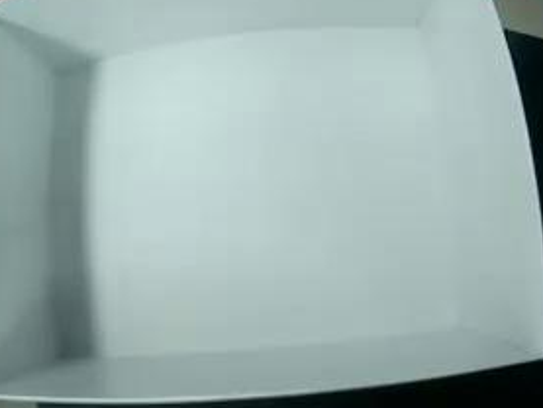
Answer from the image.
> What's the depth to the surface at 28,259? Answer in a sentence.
Measured from the camera, the surface at 28,259 is 12.5 in away.
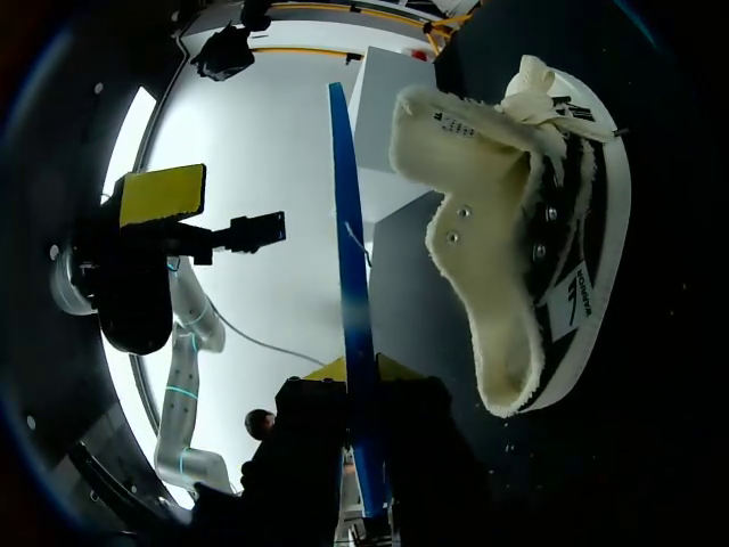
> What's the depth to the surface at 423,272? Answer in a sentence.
Measured from the camera, the surface at 423,272 is 15.2 in away.
